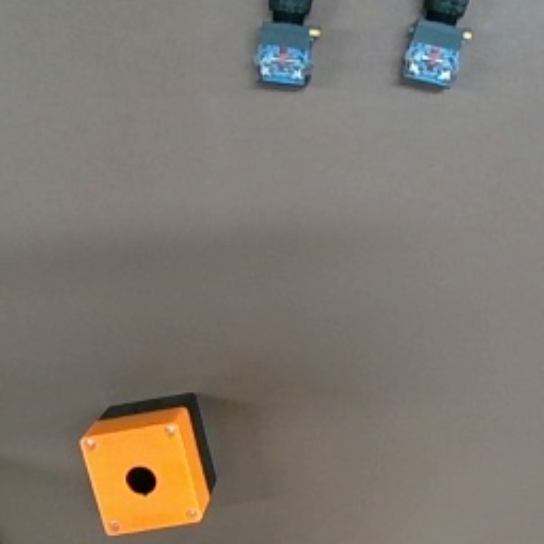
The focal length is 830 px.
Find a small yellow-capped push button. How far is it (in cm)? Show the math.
Pixel: (150, 468)
Endpoints: (90, 475), (208, 455)
Apparent span = √((208 - 90)² + (475 - 455)²) = 120 px
Real span ≈ 8.4 cm
Depth = focal length × real span / apparent span = 830 × 8.4 / 120 = 58.1 cm
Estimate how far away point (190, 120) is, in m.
0.583
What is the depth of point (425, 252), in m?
0.605
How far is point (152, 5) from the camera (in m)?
0.563
